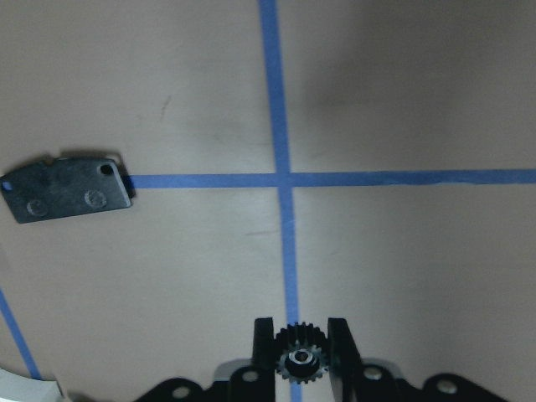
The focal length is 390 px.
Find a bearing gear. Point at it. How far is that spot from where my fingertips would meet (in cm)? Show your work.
Where the fingertips would meet: pixel (300, 341), depth ≈ 16.0 cm
Bearing gear: pixel (300, 342), depth ≈ 15.0 cm
Forward = object depth − fingertip depth = 15.0 − 16.0 = -1.0 cm
Right of the fingertips ≈ -0.1 cm
Down from the fingertips ≈ -0.3 cm
Total distance = √(forward² + right² + down²) = √((-1.0)² + (-0.1)² + (-0.3)²) = 1.0 cm
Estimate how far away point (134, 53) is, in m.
0.227
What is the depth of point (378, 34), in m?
0.215
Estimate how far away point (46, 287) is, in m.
0.311
